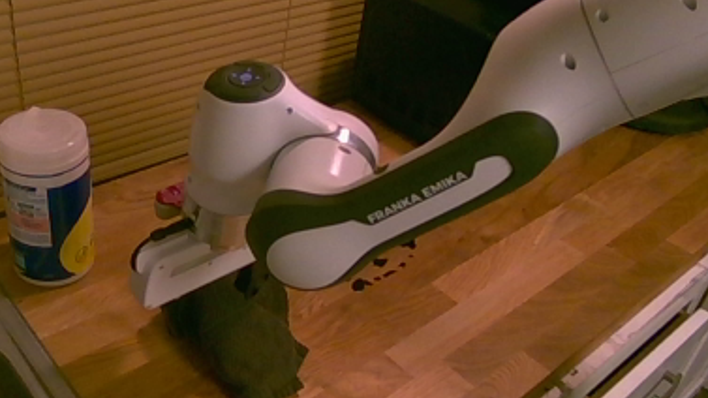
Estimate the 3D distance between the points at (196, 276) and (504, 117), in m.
0.373
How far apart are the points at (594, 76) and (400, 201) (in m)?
0.161
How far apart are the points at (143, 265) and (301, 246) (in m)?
0.205
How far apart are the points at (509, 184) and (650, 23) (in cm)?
14.3
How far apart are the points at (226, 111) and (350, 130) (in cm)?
11.6
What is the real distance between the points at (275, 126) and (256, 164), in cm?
4.1
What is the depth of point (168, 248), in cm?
73.4
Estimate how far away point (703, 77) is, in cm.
51.2
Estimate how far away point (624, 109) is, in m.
0.539
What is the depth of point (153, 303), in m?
0.763
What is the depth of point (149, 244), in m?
0.726
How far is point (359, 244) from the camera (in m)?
0.594
